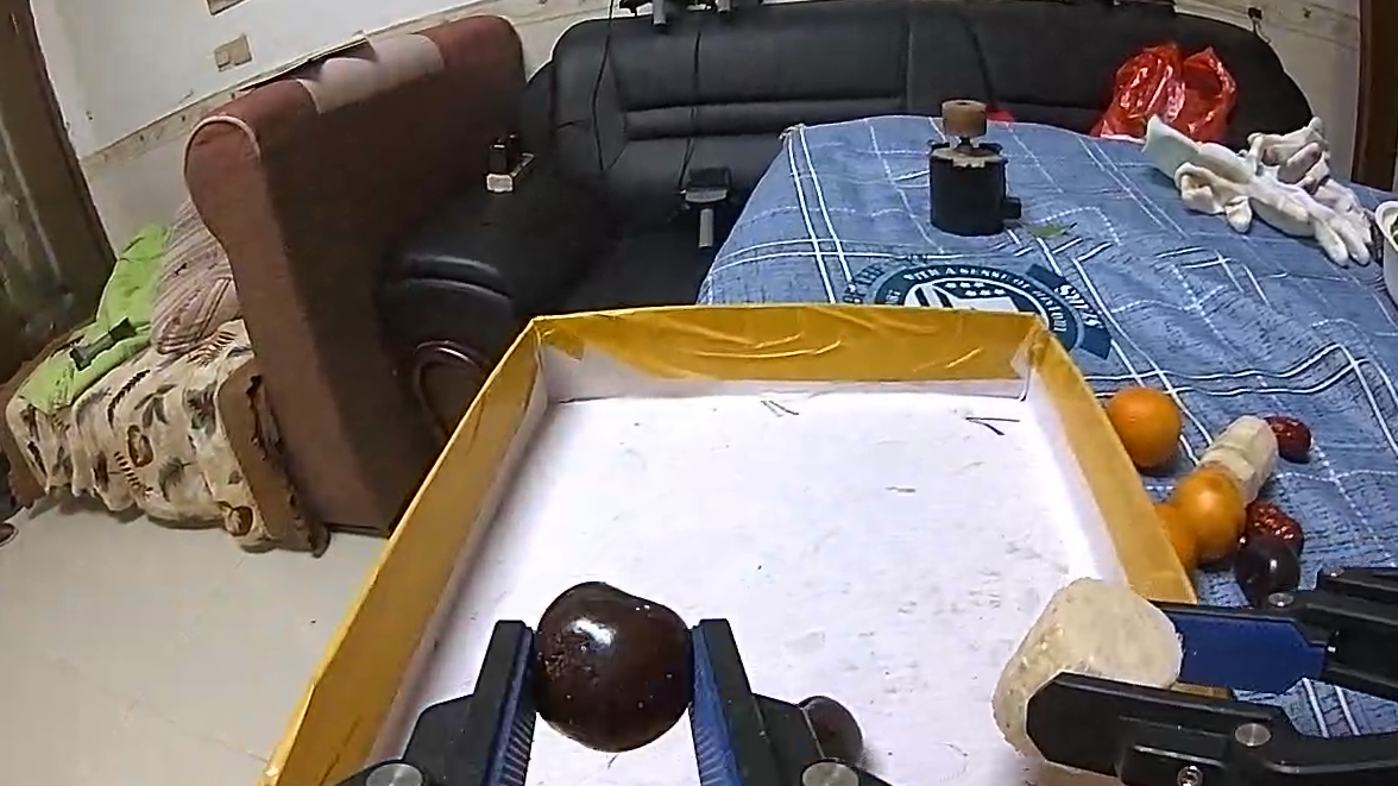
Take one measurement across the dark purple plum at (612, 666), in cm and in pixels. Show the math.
Real size ≈ 2.7 cm
Edges: (612, 586), (612, 753)
Apparent size = 753 - 586 = 167 px
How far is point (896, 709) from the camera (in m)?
0.18
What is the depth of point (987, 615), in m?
0.20
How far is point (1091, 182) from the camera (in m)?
0.50
